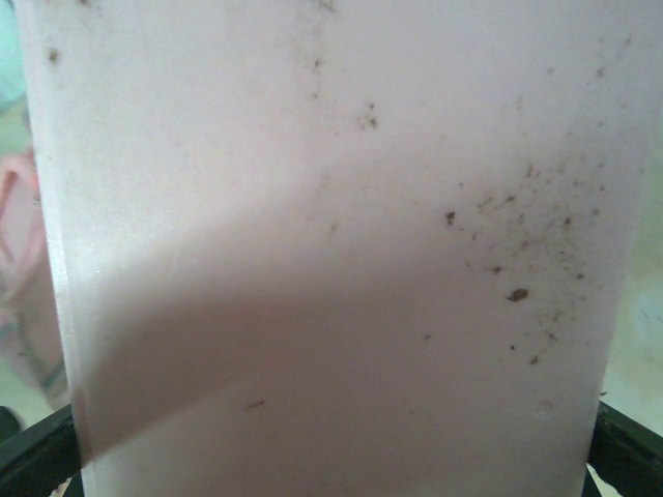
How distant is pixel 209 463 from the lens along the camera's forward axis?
0.064 m

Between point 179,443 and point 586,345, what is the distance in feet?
0.213

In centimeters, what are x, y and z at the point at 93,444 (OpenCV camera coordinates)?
(-3.8, 3.1, 6.3)

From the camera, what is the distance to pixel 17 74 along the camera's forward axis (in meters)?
0.577

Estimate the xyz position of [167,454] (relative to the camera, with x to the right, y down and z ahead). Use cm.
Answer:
(-2.6, 3.3, 6.4)

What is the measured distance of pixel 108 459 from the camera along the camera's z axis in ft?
0.210

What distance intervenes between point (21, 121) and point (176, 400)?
2.250 feet

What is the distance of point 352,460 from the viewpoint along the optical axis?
2.54 inches

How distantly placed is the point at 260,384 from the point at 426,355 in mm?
25

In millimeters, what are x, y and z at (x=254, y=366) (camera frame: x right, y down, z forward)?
(-12, 18, 60)

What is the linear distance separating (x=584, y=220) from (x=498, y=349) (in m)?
0.022

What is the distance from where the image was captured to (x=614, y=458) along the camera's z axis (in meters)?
0.063

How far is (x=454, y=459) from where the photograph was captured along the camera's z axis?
0.065 meters

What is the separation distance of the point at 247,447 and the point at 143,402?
0.018 meters

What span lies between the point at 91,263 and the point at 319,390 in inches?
1.50

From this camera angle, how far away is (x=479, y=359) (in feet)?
0.199

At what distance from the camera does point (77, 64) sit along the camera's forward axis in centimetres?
5.1

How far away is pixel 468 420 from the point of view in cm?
6.3
